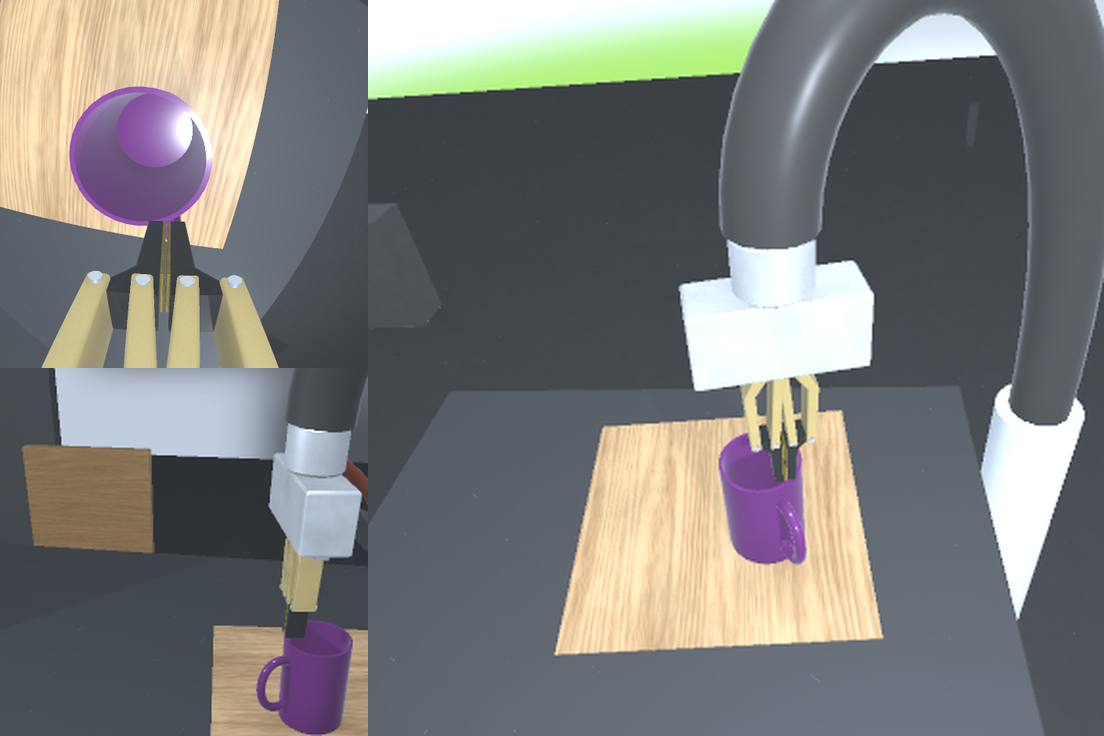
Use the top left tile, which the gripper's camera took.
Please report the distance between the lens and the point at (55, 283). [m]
Roughly 0.286 m.
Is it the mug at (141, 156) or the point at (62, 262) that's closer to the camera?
The mug at (141, 156).
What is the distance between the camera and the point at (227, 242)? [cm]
Roughly 26.5 cm.
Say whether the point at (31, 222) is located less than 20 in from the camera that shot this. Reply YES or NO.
YES.
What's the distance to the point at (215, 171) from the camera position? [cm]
Roughly 23.3 cm.
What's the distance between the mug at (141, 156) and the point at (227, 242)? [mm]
Roughly 133 mm.
